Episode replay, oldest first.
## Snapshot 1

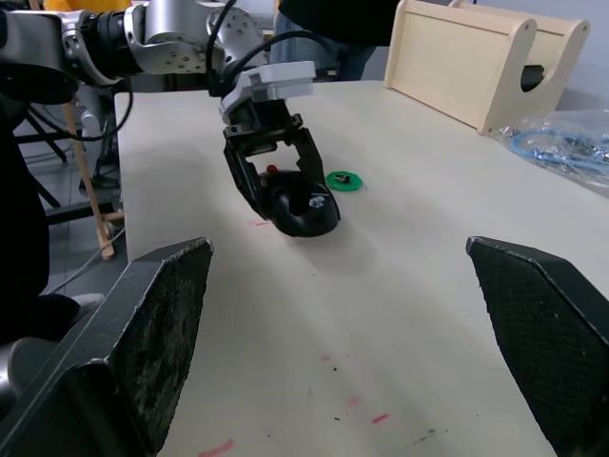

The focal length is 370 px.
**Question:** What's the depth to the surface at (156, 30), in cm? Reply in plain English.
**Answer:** The camera is separated from the surface at (156, 30) by 32.7 cm.

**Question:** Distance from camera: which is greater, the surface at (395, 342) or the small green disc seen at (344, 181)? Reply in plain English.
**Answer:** Between the surface at (395, 342) and the small green disc seen at (344, 181), the one lying at greater depth is the small green disc seen at (344, 181).

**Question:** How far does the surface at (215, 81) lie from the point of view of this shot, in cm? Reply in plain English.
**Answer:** From the lens, the surface at (215, 81) is about 34.9 cm away.

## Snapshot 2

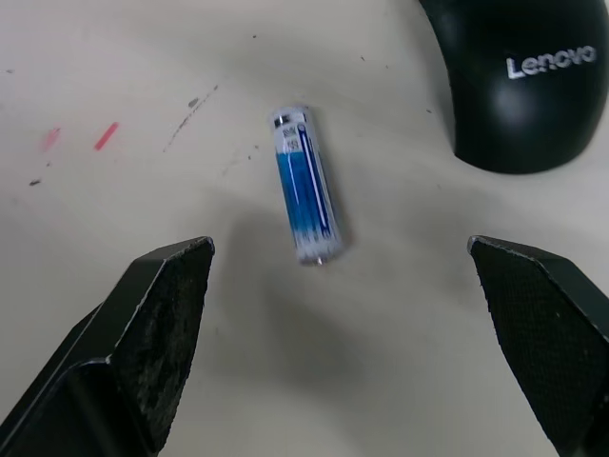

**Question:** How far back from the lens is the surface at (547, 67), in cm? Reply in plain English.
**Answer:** The camera is separated from the surface at (547, 67) by 10.7 cm.

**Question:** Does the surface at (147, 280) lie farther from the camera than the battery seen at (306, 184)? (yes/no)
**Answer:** No

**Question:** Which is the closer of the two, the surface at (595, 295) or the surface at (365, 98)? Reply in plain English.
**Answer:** Of the surface at (365, 98) and the surface at (595, 295), the one nearer the lens is the surface at (595, 295).

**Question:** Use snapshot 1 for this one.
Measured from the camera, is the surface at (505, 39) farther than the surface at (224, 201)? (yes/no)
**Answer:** Yes

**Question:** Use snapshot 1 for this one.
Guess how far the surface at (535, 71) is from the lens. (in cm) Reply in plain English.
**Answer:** Judging by eye, the surface at (535, 71) is 62.0 cm from the camera.

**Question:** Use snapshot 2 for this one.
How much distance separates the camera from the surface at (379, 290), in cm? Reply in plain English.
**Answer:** From the lens, the surface at (379, 290) is about 10.8 cm away.

